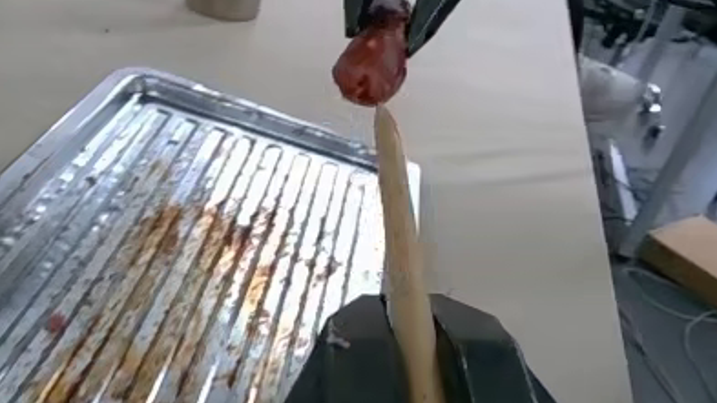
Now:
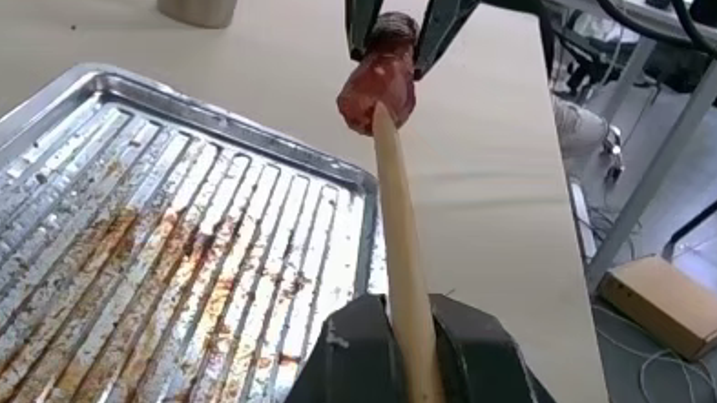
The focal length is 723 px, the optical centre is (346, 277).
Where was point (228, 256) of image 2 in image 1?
[265, 244]
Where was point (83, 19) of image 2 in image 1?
[117, 21]
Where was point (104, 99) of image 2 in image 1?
[143, 100]
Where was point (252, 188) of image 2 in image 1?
[284, 178]
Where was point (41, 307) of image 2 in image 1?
[99, 300]
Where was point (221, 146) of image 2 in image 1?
[254, 139]
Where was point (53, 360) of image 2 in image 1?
[113, 347]
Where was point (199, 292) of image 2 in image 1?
[240, 280]
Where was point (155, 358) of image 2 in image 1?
[204, 341]
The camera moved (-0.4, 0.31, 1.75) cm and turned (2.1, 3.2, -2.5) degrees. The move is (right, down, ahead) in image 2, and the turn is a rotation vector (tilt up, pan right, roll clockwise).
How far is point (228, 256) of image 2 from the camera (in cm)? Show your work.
In image 1: (265, 244)
Lens distortion: small
Corrected for the turn = (265, 244) rotated by (-2.1, -3.2, 2.5) degrees = (225, 266)
Parallax in y = 266 − 256 = 10 px
Pixels from centre = 266 − 277 = -11 px
Depth = (focal length × move down − pixels from centre × move ahead) / parallax = (723 × 0.31 − (-11) × 1.75) / 10 = (224.13 − (-19.25)) / 10 = 243.38 / 10 = 24.3 cm
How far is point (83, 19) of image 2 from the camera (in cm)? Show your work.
In image 1: (117, 21)
Lens distortion: small
Corrected for the turn = (117, 21) rotated by (-2.1, -3.2, 2.5) degrees = (86, 35)
Parallax in y = 35 − 19 = 16 px
Pixels from centre = 35 − 277 = -242 px
Depth = (focal length × move down − pixels from centre × move ahead) / parallax = (723 × 0.31 − (-242) × 1.75) / 16 = (224.13 − (-423.5)) / 16 = 647.63 / 16 = 40.5 cm
